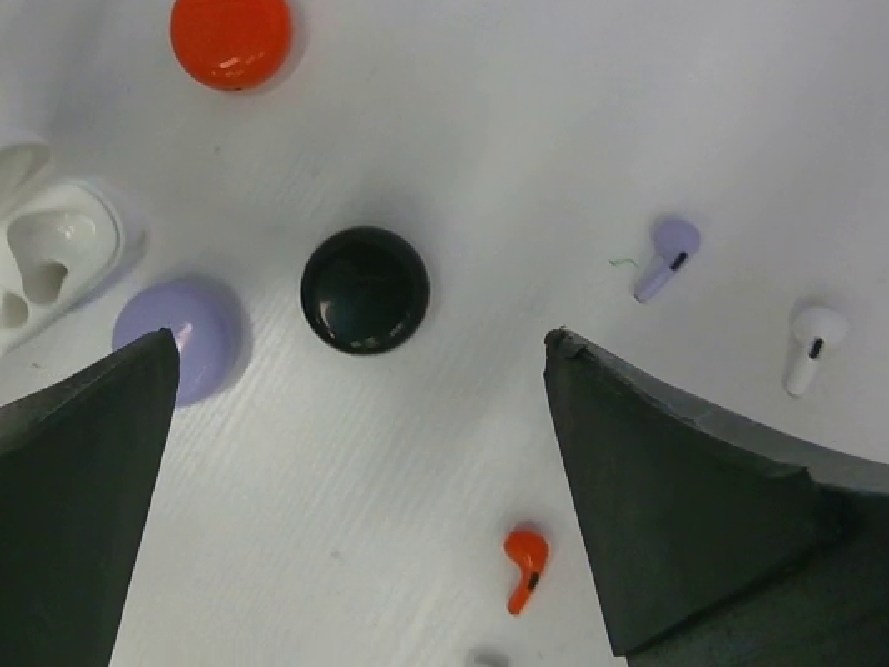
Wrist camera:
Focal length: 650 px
Does a rightward nudge carry the white earbud at (x=821, y=326) away from the centre or toward the centre of the image?
=> away from the centre
Which side of the black round disc, left or right in the camera view, faces away from the white earbud at (x=821, y=326)?
=> left
